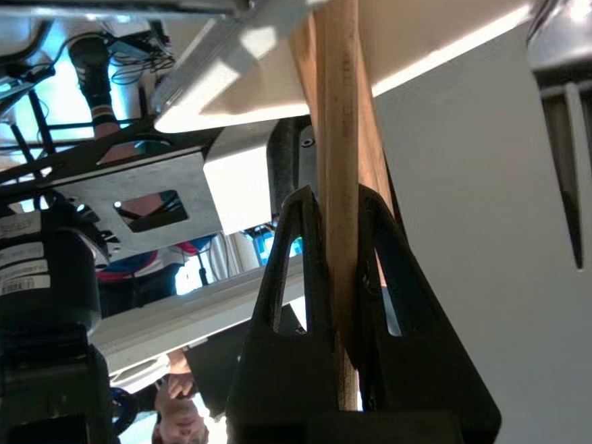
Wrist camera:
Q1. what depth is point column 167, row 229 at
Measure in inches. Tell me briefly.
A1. The distance from the camera to point column 167, row 229 is 16.1 in.

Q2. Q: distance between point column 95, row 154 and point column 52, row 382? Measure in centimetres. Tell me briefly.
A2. From point column 95, row 154 to point column 52, row 382 it is 16.7 cm.

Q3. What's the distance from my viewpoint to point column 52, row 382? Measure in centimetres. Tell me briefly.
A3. The range from the camera to point column 52, row 382 is 30.7 cm.

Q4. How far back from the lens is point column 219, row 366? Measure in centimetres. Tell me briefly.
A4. The depth of point column 219, row 366 is 102.3 cm.

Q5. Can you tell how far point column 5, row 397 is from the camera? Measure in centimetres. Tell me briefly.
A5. The range from the camera to point column 5, row 397 is 29.8 cm.

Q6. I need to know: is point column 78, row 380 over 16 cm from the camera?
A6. yes

